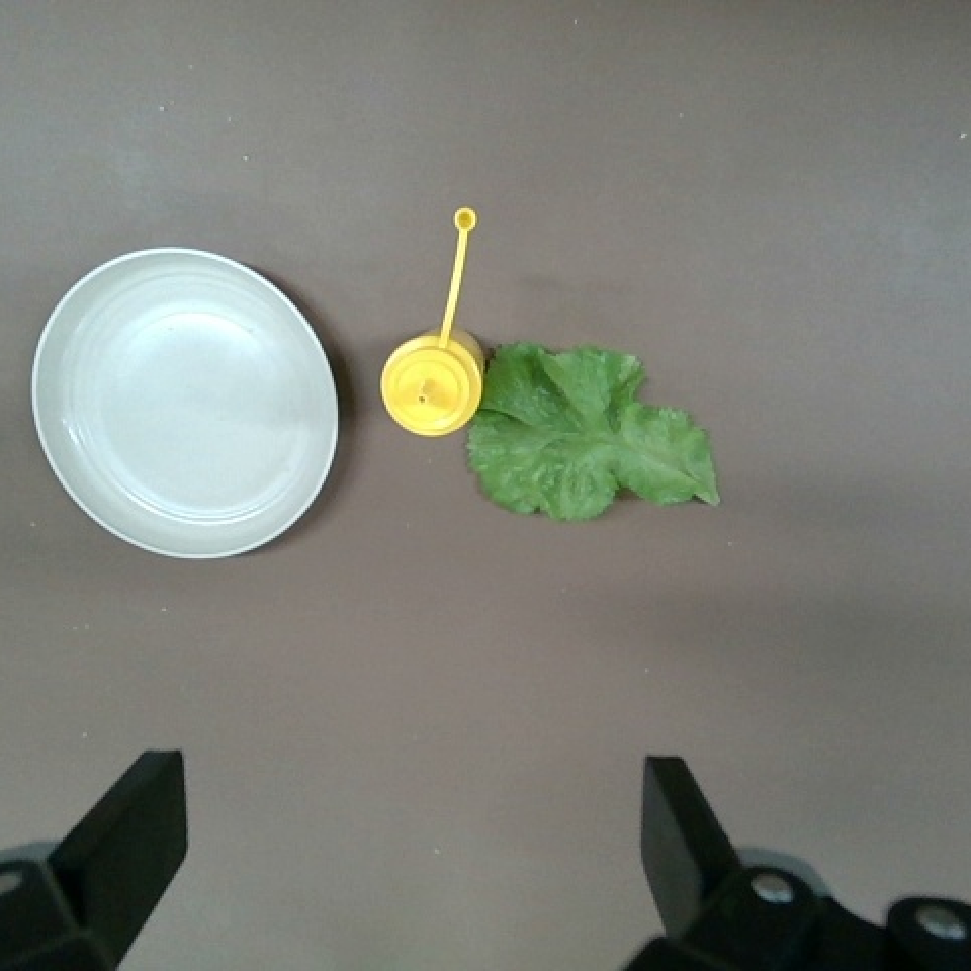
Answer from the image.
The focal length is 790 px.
<question>How long is the lettuce leaf @ column 589, row 431 physically?
a) 15 centimetres
b) 61 centimetres
c) 30 centimetres</question>
<answer>a</answer>
<question>How wide does the hand have to open to take the lettuce leaf @ column 589, row 431?
a) 11 centimetres
b) 15 centimetres
c) 22 centimetres</question>
<answer>a</answer>
<question>How far away does the cream-white plate @ column 185, row 401 sit from the point where this was shot?
a) 86 centimetres
b) 51 centimetres
c) 31 centimetres</question>
<answer>b</answer>
<question>Compare the depth of the yellow squeeze bottle @ column 431, row 381 and the lettuce leaf @ column 589, row 431; which is closer to the camera?
a) the yellow squeeze bottle
b) the lettuce leaf</question>
<answer>a</answer>
